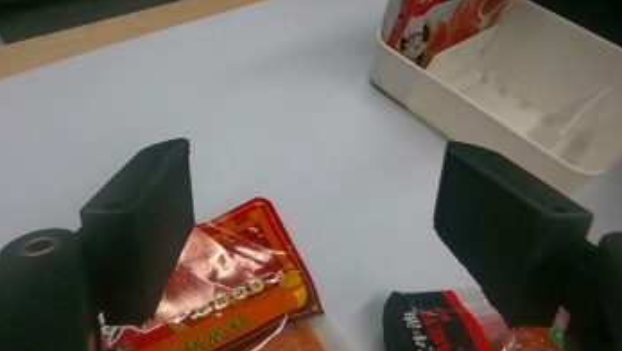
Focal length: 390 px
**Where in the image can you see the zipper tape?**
I'd need a view that shows the zipper tape, and this one doesn't.

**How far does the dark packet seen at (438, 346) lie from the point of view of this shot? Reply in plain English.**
Roughly 235 mm.

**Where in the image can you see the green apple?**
I don't see a green apple.

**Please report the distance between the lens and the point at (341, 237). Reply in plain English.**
283 mm or so.

